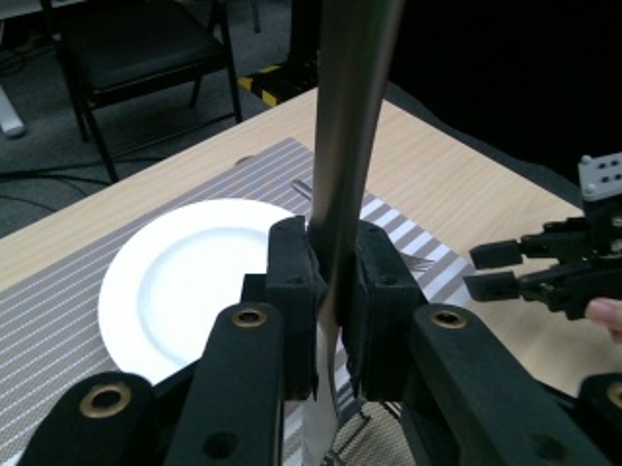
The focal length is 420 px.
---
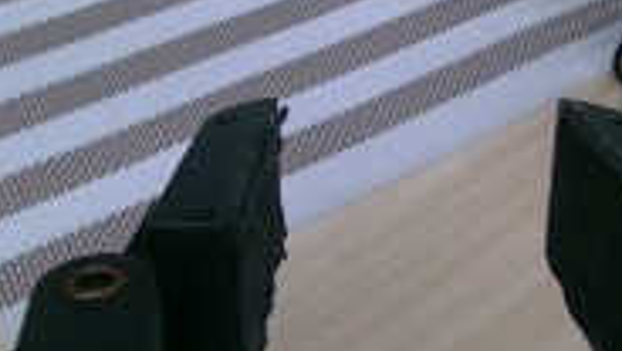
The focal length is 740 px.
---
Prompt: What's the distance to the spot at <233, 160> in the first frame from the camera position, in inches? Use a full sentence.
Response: From the look of it, the spot at <233, 160> in the first frame is 20.8 inches from the camera.

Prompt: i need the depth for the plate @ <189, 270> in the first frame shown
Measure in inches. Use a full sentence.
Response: The plate @ <189, 270> in the first frame shown lies at roughly 15.9 inches from the camera.

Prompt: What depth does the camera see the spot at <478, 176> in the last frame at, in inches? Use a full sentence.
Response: The distance from the camera to the spot at <478, 176> in the last frame is 8.3 inches.

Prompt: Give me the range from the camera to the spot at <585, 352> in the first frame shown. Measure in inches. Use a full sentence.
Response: The camera is separated from the spot at <585, 352> in the first frame shown by 15.4 inches.

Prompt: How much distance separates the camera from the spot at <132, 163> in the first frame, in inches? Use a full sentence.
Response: From the lens, the spot at <132, 163> in the first frame is about 54.6 inches away.

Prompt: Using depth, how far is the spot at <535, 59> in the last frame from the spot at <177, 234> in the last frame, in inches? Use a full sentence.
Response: distance from the spot at <535, 59> in the last frame to the spot at <177, 234> in the last frame is roughly 7.2 inches

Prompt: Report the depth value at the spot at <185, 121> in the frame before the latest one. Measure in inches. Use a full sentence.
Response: Measured from the camera, the spot at <185, 121> in the frame before the latest one is 61.3 inches away.

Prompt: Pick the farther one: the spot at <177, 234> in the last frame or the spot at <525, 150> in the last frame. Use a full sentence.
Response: As for the spot at <177, 234> in the last frame and the spot at <525, 150> in the last frame, the farther away is the spot at <525, 150> in the last frame.

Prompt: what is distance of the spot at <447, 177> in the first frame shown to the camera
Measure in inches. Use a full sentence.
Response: Seen from the camera, the spot at <447, 177> in the first frame shown lies at a depth of 21.1 inches.

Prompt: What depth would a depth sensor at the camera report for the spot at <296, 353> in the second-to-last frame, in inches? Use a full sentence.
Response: The range from the camera to the spot at <296, 353> in the second-to-last frame is 3.1 inches.

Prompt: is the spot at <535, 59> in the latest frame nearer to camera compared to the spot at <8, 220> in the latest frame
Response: nope

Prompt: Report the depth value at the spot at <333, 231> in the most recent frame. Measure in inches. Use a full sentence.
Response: The spot at <333, 231> in the most recent frame appears at a camera distance of 7.8 inches.

